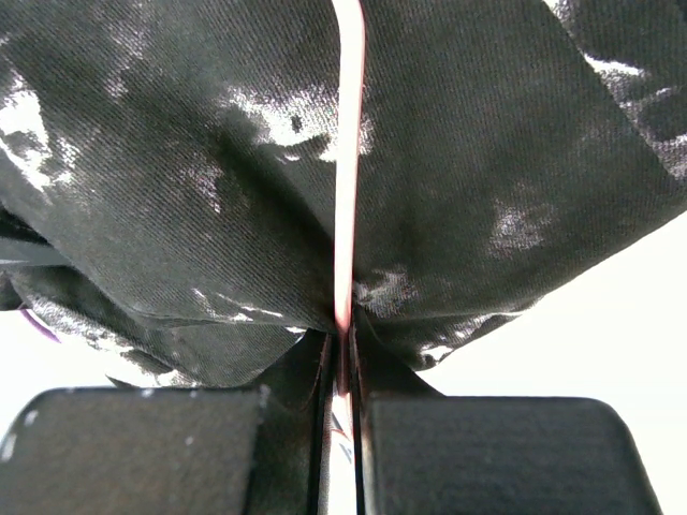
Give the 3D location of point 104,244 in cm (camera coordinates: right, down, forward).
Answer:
(-6.6, -0.5, 11.3)

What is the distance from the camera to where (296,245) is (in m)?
0.119

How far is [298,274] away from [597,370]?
19.8 cm

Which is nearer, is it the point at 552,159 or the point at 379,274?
the point at 552,159

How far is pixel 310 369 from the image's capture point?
88 millimetres

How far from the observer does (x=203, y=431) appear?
3.3 centimetres

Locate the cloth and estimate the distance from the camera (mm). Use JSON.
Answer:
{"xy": [505, 140], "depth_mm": 109}

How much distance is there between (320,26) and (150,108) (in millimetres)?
44

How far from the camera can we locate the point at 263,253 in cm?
11.2

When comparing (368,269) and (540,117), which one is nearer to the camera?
(540,117)

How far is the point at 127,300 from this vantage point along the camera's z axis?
12.7 cm

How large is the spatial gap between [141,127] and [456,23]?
0.253 feet

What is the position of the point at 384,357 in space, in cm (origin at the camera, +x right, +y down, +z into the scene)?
(0.8, 2.2, 9.4)

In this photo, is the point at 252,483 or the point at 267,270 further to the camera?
the point at 267,270

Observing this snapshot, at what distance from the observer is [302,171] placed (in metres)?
0.112

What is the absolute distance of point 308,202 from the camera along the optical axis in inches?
4.66

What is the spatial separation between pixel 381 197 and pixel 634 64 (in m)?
0.069

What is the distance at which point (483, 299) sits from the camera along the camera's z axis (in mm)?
143
